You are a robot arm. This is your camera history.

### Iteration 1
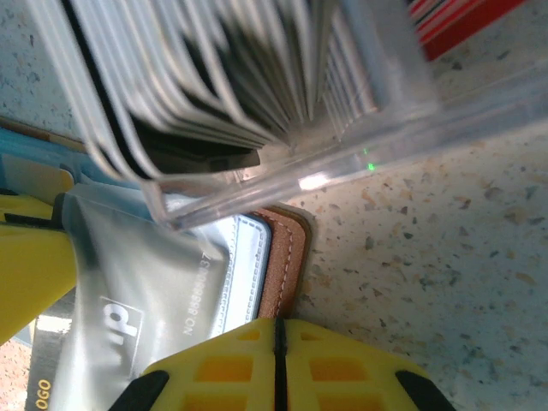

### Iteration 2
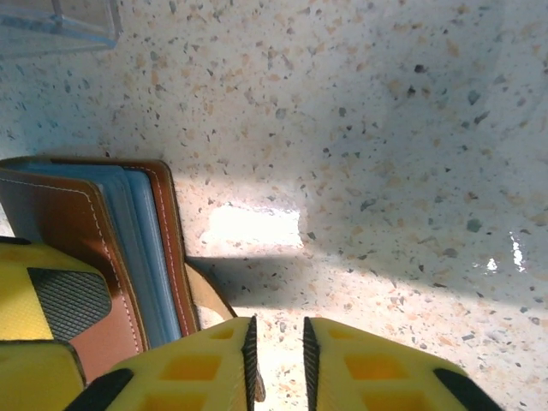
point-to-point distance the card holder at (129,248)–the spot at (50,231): 32 mm
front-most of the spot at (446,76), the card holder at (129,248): the spot at (446,76)
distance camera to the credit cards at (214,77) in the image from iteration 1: 45 mm
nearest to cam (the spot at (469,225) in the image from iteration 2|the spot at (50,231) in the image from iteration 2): the spot at (469,225) in the image from iteration 2
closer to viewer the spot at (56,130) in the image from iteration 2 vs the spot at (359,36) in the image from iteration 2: the spot at (359,36) in the image from iteration 2
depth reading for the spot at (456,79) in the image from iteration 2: 79 mm
